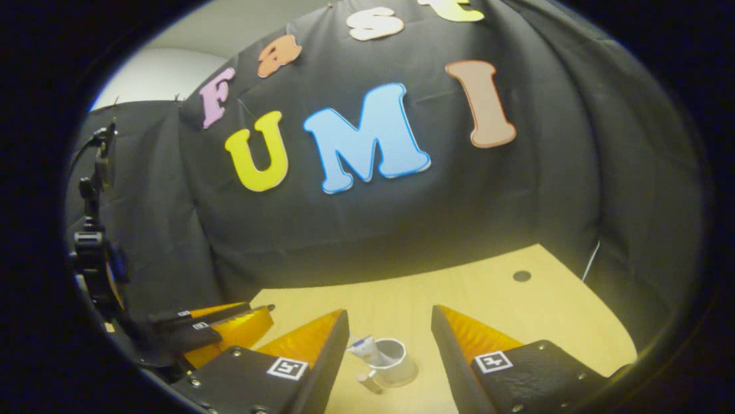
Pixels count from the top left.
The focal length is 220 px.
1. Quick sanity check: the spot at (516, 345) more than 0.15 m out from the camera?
No.
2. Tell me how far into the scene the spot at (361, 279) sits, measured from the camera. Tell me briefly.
0.749 m from the camera.
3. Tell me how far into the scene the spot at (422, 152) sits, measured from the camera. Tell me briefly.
Close to 0.584 m.
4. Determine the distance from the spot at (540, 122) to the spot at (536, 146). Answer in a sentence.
They're about 0.092 m apart.
